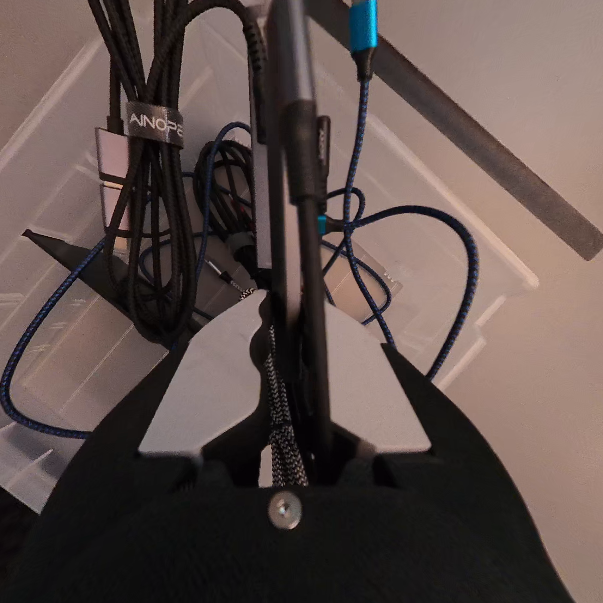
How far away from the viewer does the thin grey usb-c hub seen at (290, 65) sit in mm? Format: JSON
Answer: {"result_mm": 78}
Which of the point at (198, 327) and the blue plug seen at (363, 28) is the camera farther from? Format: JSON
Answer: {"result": "point at (198, 327)"}
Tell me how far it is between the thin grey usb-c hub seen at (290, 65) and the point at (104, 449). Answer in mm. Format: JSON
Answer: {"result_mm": 105}
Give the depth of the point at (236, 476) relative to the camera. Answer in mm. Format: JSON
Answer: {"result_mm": 177}
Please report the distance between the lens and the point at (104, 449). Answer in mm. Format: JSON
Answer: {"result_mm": 61}
